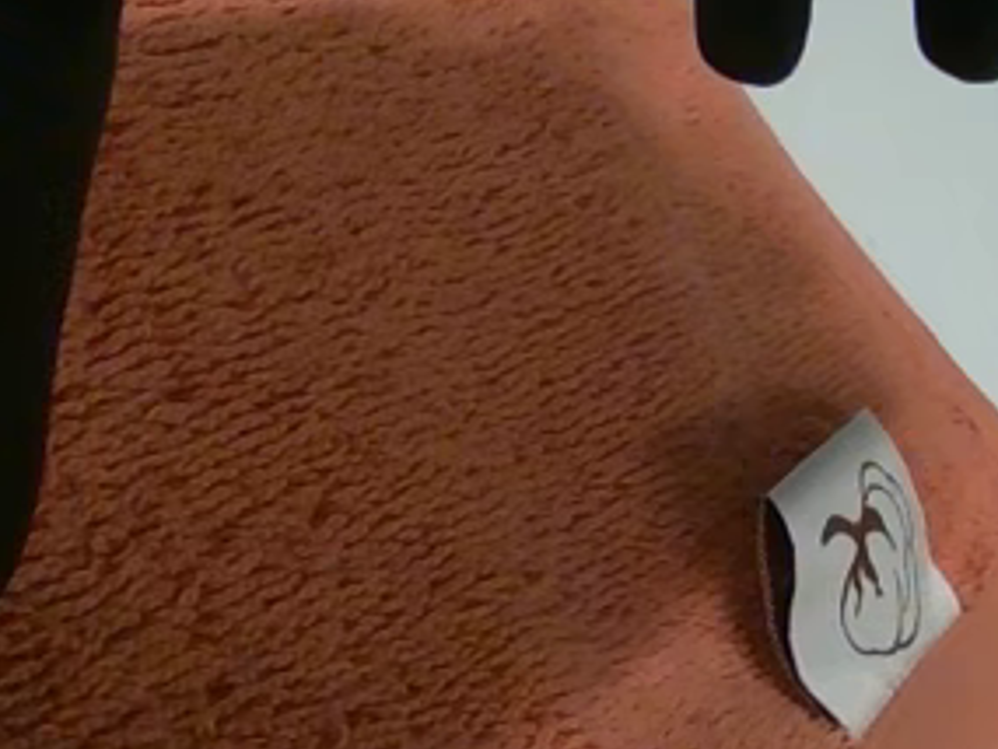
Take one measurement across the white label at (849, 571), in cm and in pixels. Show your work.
Real size: about 3.4 cm
Endpoints: (806, 459), (895, 691)
Apparent size = sqrt((895 - 806)^2 + (691 - 459)^2) = 248 px
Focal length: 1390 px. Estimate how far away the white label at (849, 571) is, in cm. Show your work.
Distance from the camera = focal length * real size / apparent size = 1390 * 3.4 / 248 = 19.1 cm
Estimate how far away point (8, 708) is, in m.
0.10
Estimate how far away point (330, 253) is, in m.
0.15
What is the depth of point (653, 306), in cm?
19.0
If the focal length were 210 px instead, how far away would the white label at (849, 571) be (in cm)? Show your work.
Distance from the camera = focal length * real size / apparent size = 210 * 3.4 / 248 = 2.9 cm
